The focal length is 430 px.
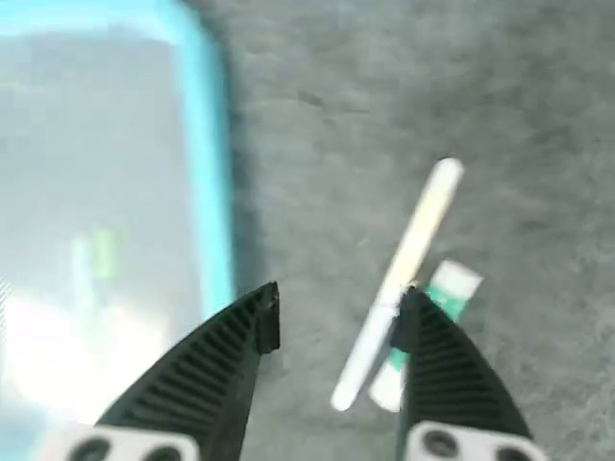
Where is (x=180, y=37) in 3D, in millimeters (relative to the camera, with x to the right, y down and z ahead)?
(-61, -86, 194)

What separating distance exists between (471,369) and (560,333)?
0.16 meters

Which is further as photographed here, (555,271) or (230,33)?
(555,271)

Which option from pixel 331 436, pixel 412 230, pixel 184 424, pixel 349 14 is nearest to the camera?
pixel 184 424

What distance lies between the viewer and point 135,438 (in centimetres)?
7.3

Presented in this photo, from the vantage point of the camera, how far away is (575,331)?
0.23 metres

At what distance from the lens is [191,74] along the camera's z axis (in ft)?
0.65

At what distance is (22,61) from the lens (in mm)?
196

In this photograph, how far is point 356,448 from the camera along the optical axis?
0.24 meters

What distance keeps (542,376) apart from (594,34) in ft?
0.56

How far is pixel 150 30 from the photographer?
19.4 cm

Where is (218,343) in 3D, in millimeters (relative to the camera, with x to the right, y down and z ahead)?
(-23, 27, 103)

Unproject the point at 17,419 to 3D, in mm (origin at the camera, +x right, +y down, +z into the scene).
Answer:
(-167, 106, 241)

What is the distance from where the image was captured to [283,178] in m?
0.21

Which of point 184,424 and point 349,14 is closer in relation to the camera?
point 184,424

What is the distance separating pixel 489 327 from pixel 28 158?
244 millimetres

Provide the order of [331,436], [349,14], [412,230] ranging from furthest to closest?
[331,436] → [412,230] → [349,14]

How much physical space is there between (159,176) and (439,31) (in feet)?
0.48

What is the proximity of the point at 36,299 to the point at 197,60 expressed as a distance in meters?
0.15

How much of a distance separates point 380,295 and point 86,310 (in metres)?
0.15

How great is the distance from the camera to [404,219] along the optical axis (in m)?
0.21

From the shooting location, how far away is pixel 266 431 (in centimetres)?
24.3

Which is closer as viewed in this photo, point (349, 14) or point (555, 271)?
point (349, 14)
